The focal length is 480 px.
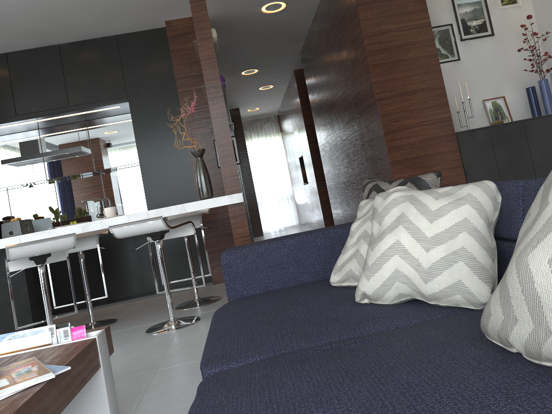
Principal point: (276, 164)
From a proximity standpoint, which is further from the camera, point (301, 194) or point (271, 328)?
point (301, 194)

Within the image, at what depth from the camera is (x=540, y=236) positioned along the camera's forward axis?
81cm

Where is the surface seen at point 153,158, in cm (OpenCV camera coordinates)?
(-118, -6, 460)

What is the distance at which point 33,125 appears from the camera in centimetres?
482

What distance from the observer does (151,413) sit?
1.74m

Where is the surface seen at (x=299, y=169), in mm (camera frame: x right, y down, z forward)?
(442, 93, 8777)

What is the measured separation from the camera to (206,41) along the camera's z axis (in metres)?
3.19

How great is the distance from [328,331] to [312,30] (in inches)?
180

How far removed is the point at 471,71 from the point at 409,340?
3603 millimetres

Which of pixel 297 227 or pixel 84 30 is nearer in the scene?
pixel 84 30

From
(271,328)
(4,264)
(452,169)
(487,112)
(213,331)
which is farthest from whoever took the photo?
(487,112)

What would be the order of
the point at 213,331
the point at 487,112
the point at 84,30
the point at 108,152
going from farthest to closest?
1. the point at 108,152
2. the point at 84,30
3. the point at 487,112
4. the point at 213,331

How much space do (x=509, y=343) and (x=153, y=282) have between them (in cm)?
406

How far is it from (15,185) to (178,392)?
3.90 meters

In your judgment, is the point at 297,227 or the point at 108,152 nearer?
the point at 108,152

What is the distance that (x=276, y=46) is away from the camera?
6.01 m

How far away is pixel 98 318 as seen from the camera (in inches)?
151

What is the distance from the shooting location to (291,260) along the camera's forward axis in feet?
6.79

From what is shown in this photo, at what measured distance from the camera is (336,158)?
17.9 ft

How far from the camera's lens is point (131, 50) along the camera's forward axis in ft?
15.3

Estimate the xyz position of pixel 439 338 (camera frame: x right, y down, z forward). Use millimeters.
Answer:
(362, 385, 1053)

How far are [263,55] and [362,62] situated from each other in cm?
272

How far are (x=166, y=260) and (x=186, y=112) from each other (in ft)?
4.64
